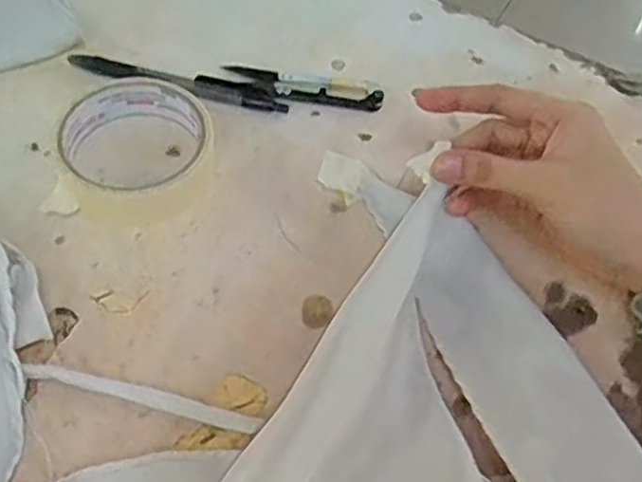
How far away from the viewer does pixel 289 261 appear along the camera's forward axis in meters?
0.362

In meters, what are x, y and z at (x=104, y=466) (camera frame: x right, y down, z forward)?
(-0.094, 0.098, 0.291)

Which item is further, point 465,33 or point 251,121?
point 465,33

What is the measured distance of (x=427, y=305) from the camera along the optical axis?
34.7cm

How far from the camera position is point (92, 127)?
0.392 meters

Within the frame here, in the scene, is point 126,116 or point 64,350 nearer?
point 64,350

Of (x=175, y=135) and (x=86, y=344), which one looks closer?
(x=86, y=344)

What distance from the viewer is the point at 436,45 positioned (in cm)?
46.8

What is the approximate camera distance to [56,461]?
29.0 cm

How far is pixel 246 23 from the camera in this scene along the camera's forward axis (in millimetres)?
461

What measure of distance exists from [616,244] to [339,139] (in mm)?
166

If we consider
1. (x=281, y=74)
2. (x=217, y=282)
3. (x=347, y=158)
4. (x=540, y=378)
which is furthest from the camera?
(x=281, y=74)

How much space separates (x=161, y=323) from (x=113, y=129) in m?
0.130

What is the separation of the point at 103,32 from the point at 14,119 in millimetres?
86

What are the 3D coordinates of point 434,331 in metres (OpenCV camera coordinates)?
(0.057, 0.045, 0.342)

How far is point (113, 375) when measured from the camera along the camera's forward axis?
317 millimetres

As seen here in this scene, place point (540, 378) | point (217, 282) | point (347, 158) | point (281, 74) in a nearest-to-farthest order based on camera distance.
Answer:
point (540, 378) → point (217, 282) → point (347, 158) → point (281, 74)

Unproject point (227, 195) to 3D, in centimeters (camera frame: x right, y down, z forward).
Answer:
(-5.3, -2.6, 38.2)

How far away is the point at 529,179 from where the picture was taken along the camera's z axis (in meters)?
0.340

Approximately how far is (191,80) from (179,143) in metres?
0.047

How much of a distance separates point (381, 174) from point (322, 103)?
0.063 m

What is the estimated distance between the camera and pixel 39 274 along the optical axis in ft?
1.114

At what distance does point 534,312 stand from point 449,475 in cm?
9.8
